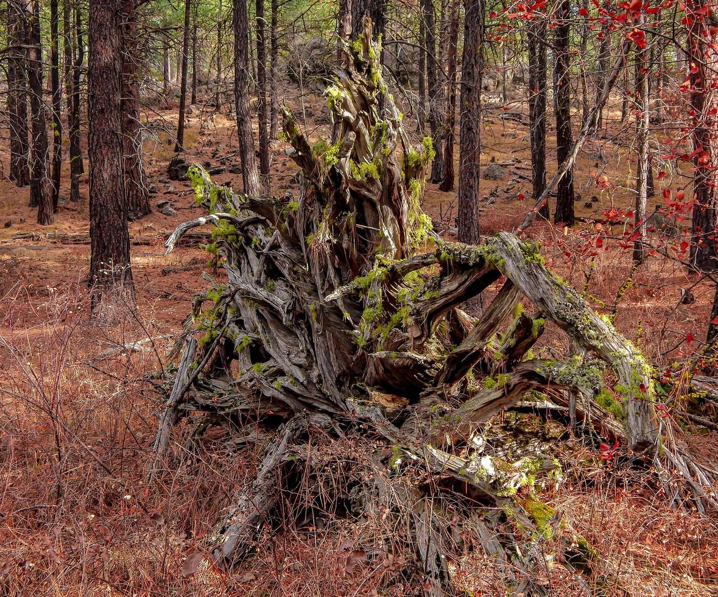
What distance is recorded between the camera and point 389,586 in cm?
343

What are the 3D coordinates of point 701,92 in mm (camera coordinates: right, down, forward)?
(2904, -1744, 4895)

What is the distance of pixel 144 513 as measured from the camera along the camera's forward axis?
403 cm

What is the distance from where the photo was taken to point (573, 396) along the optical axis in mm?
3652

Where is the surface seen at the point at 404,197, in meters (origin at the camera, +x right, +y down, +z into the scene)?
(0.39, -0.87, 5.00)

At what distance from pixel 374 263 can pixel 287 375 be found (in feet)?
4.01

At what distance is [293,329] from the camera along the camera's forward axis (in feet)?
16.8

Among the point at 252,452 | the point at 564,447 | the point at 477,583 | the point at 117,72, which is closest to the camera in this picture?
the point at 477,583

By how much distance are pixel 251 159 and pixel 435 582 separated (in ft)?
42.0

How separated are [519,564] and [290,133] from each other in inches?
135

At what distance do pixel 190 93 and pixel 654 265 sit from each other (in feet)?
115

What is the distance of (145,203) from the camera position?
21375mm

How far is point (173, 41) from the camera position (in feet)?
40.1

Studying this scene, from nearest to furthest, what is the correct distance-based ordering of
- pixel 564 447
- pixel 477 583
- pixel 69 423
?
pixel 477 583
pixel 564 447
pixel 69 423

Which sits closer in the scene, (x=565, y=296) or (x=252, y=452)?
(x=565, y=296)

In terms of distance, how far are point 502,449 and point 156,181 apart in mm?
24829

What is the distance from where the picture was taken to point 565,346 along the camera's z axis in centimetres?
598

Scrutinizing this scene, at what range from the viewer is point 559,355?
4.97m

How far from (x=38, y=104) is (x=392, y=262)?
19835 millimetres

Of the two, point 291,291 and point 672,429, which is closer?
point 672,429

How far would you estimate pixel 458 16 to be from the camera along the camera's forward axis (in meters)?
13.6

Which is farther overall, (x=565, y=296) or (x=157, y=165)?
(x=157, y=165)

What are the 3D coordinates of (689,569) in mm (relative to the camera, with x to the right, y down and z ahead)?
(1880, 1545, 3285)
